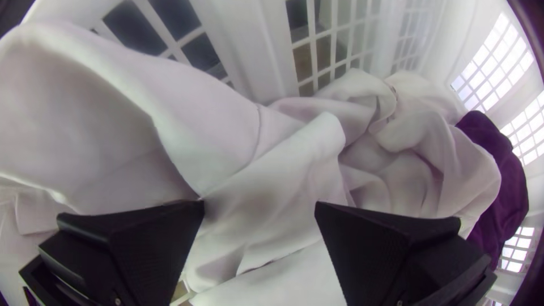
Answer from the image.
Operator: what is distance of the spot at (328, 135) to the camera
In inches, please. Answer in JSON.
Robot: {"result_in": 4.3}
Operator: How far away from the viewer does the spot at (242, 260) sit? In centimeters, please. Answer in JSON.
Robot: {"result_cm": 12.3}
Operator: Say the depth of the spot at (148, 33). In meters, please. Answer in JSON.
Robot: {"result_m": 0.067}
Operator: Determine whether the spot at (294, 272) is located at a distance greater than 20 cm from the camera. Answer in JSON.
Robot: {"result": false}
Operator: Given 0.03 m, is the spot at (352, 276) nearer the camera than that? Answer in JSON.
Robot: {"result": false}
